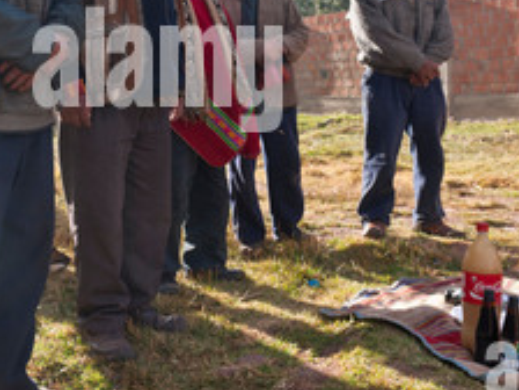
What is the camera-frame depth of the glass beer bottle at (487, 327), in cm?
328.5
